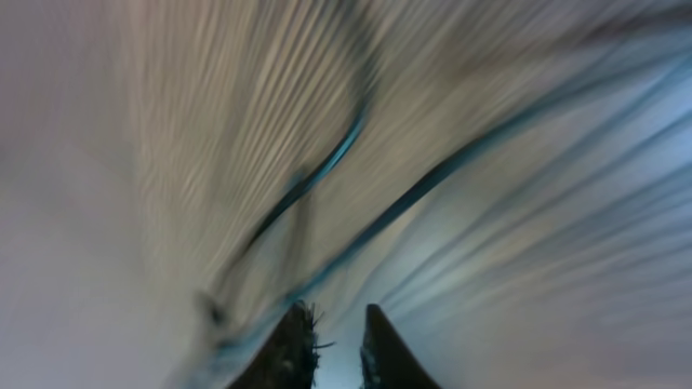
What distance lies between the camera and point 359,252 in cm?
19.5

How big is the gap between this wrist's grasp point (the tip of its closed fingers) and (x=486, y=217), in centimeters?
7.1

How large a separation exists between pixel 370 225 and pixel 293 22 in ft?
0.32

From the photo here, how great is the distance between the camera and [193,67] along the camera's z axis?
163mm

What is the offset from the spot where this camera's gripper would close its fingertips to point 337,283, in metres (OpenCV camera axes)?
(-0.003, 0.026, 0.140)

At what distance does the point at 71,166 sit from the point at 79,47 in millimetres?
246

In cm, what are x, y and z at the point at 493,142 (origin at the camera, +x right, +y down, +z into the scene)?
(4.8, -1.6, 11.1)

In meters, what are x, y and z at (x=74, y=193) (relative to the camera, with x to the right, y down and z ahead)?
(-0.375, 0.002, 0.485)

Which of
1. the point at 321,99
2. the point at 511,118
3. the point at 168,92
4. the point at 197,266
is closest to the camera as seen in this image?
the point at 511,118

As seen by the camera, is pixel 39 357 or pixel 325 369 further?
pixel 39 357

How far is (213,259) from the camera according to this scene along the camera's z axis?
0.34 metres

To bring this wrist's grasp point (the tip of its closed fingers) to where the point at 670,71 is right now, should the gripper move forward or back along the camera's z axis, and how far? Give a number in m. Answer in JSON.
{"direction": "back", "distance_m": 0.017}

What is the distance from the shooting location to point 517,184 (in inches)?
4.58

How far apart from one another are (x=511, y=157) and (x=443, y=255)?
64mm

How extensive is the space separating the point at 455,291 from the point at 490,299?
0.053 ft

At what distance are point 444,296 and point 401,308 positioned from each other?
4.0 centimetres

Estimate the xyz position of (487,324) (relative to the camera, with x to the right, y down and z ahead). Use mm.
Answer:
(73, 67, 178)

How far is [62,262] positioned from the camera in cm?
67.8

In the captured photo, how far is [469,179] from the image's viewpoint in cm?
12.5

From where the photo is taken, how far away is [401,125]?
4.91 inches

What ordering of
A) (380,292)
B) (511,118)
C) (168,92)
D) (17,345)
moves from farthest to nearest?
1. (17,345)
2. (380,292)
3. (168,92)
4. (511,118)

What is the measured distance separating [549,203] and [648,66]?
4.8 cm

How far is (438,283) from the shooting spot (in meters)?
0.18

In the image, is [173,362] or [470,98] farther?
[173,362]

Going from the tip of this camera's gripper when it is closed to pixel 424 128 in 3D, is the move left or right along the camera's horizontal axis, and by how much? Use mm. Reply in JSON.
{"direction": "right", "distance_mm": 28}

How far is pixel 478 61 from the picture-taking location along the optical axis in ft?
0.32

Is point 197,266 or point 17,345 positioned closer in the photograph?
point 197,266
